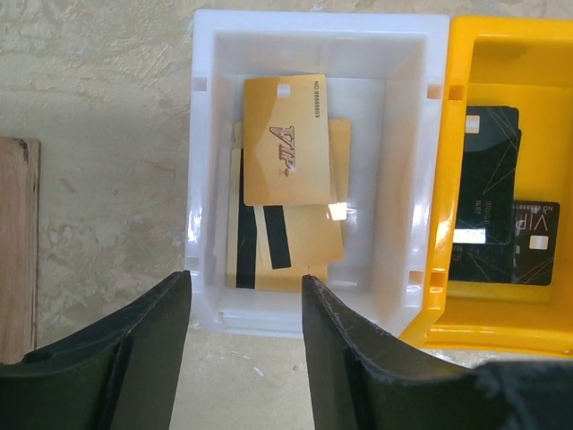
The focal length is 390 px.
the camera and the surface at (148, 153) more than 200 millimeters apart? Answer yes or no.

Yes

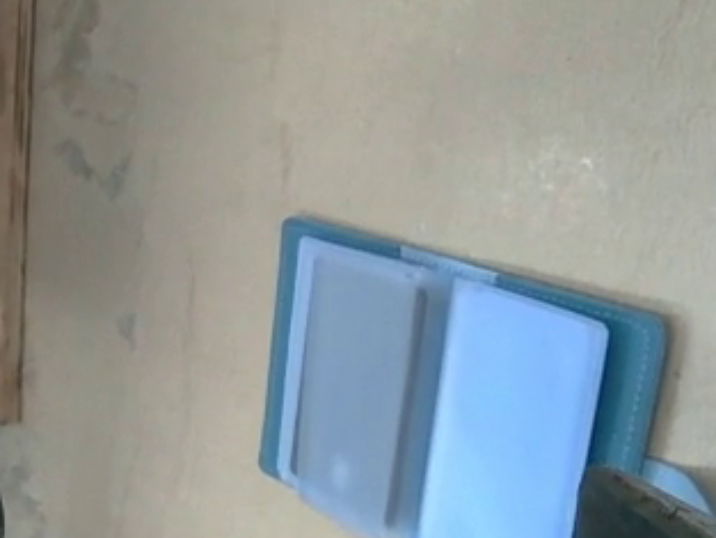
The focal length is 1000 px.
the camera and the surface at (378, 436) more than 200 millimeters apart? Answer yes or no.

Yes

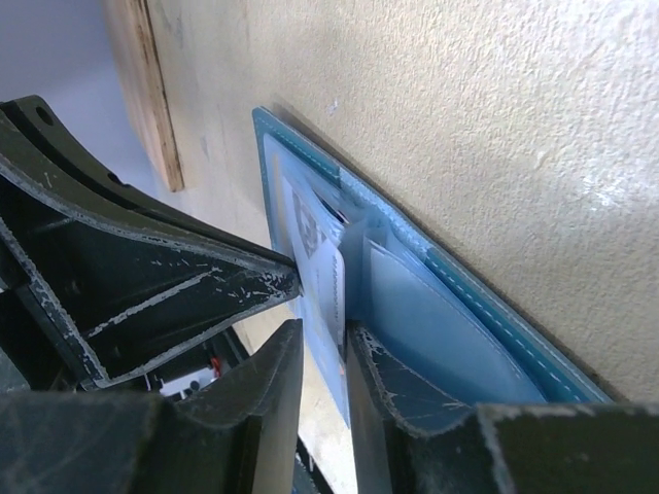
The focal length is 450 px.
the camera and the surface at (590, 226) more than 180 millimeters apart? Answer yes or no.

No

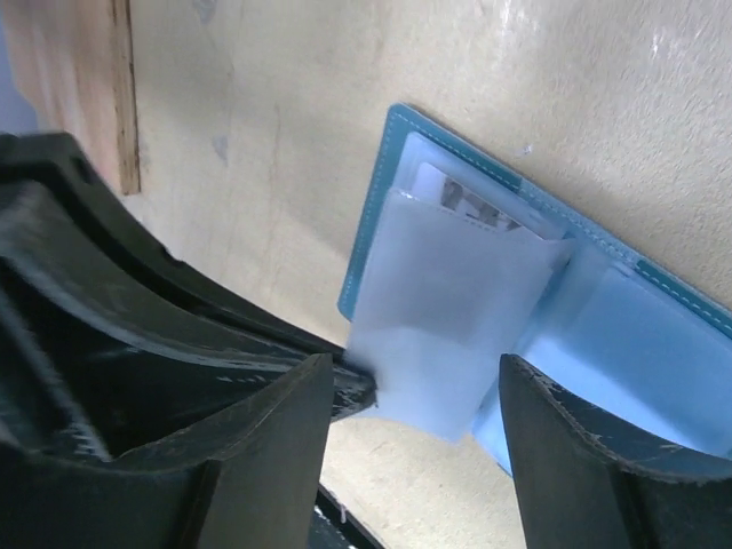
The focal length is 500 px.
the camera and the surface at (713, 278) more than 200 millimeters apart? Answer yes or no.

No

